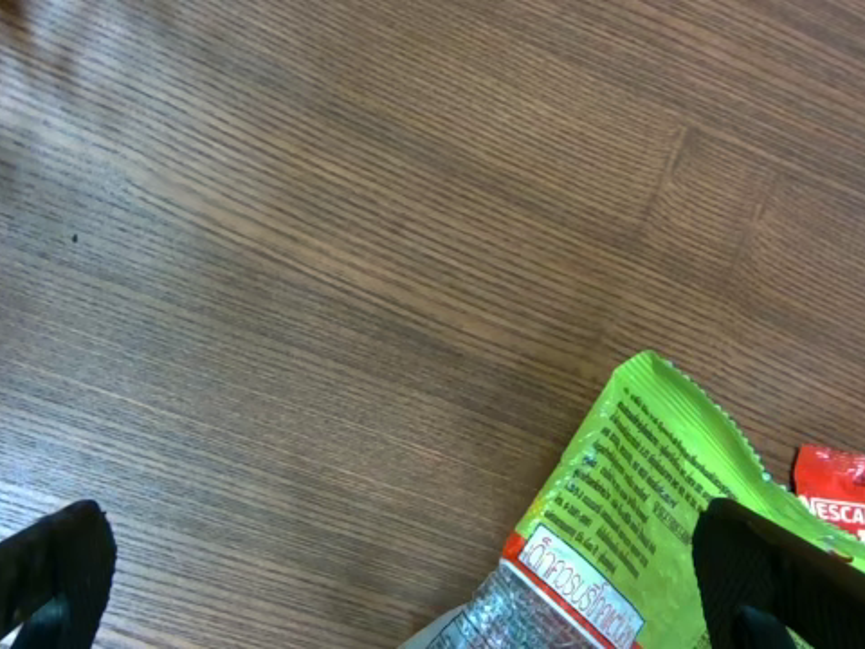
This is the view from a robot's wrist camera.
Which edge should a side-to-side scan start from, right or left, if the green packet seen at (x=660, y=457) is meant to come after the red sachet seen at (x=840, y=478)? -> right
Would pulling the red sachet seen at (x=840, y=478) toward the green packet seen at (x=660, y=457) mean dragging it to the left in the image? -> yes
